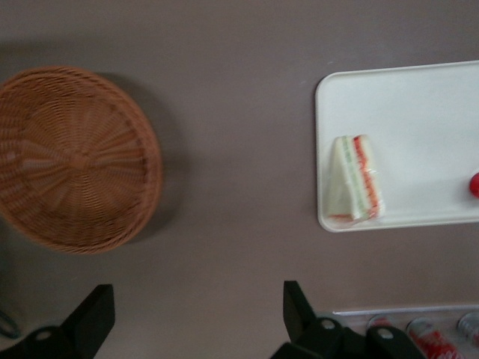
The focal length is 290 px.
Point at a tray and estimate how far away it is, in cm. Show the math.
Location: (419, 105)
Edges: (396, 68), (400, 226)
Apparent span = √((400 − 396)² + (226 − 68)²) = 158 px
True span ≈ 26.6 cm
Distance = focal length × true span ÷ apparent span = 290 × 26.6 ÷ 158 = 48.8 cm
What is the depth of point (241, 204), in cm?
51.2
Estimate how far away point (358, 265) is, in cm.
53.1
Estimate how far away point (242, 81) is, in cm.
46.6
